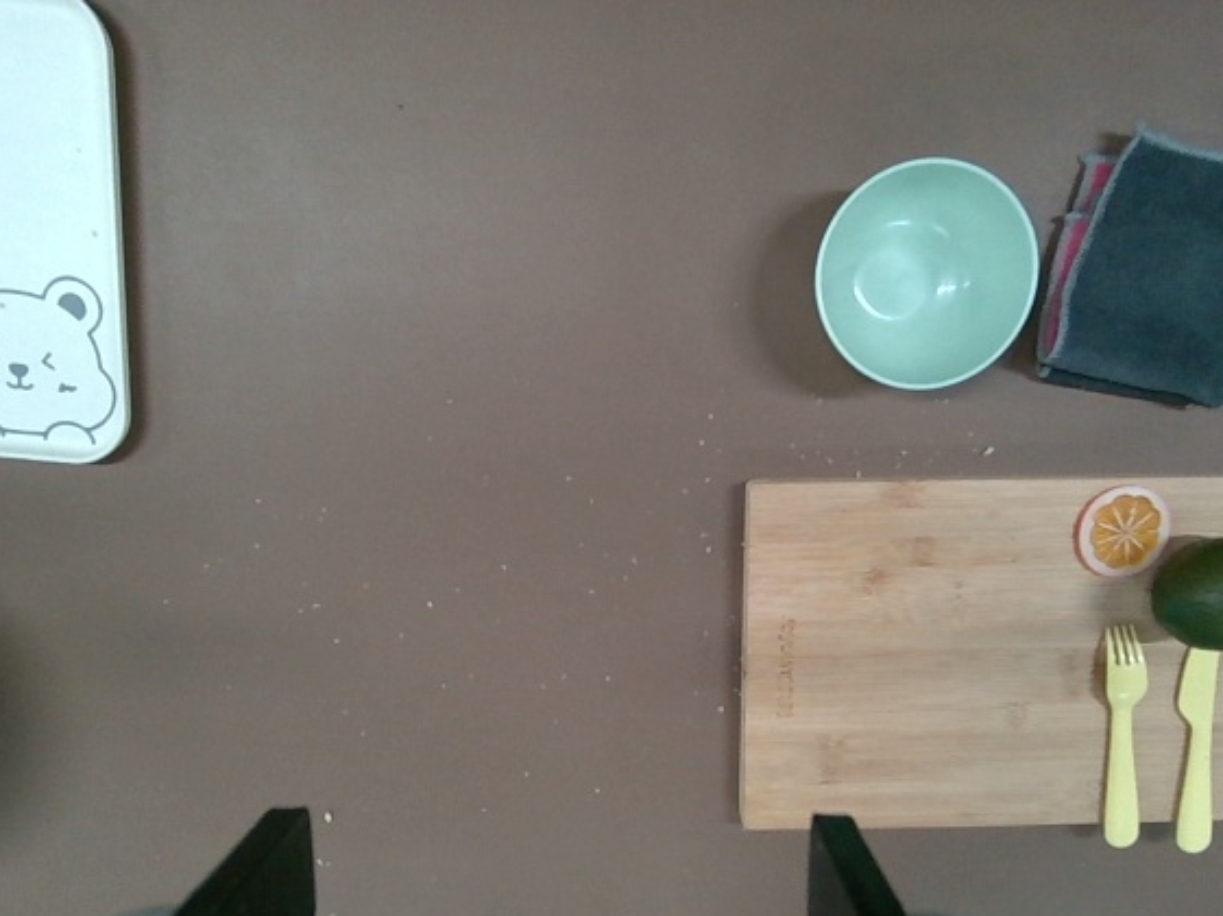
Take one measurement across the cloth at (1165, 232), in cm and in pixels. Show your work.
True size: about 14.1 cm
Edge pixels: (1127, 394), (1187, 144)
Size in pixels = sqrt((1187 - 1127)^2 + (394 - 144)^2) = 257 px
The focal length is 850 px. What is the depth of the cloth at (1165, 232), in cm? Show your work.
Distance = focal length * true size / size in pixels = 850 * 14.1 / 257 = 46.6 cm
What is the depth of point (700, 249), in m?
0.50
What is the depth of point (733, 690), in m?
0.56
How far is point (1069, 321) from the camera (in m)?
0.49
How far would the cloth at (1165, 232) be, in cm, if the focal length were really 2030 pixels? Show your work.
Distance = focal length * true size / size in pixels = 2030 * 14.1 / 257 = 111.4 cm
